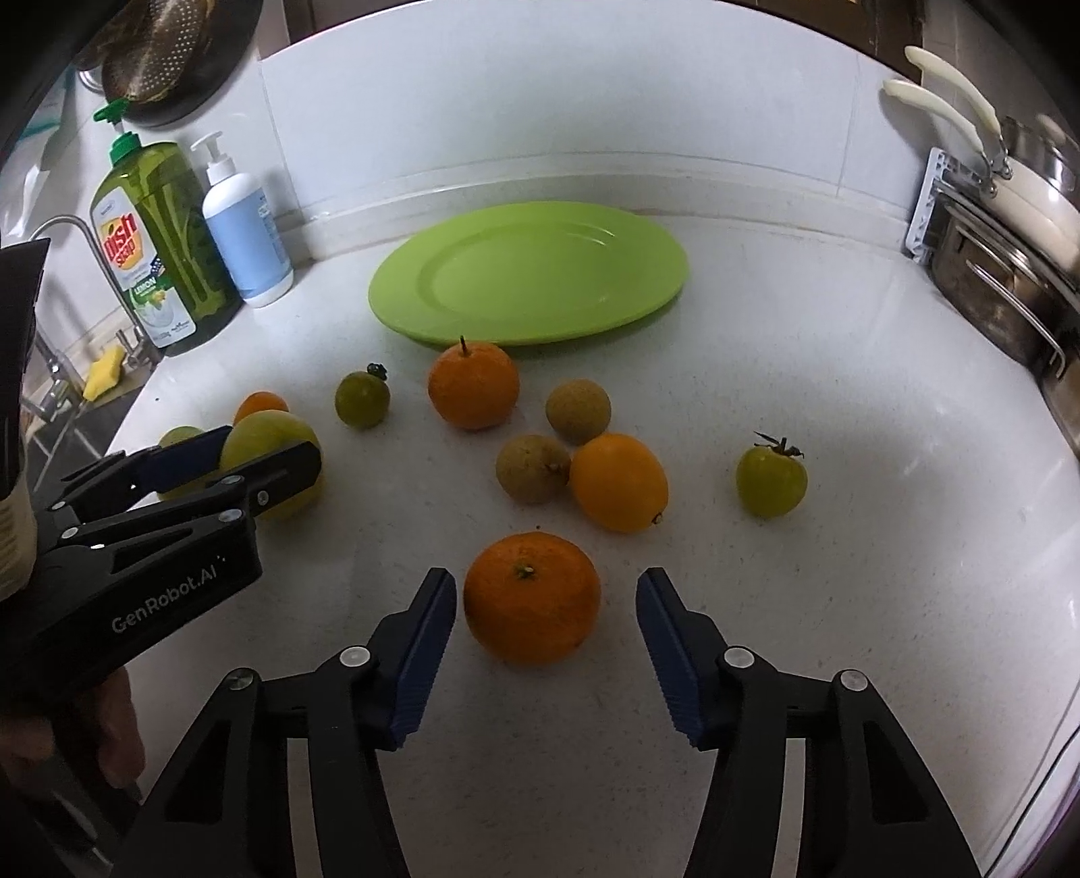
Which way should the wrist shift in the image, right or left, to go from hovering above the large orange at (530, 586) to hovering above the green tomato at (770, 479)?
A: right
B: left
A
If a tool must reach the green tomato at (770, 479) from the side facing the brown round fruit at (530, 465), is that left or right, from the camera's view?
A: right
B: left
B
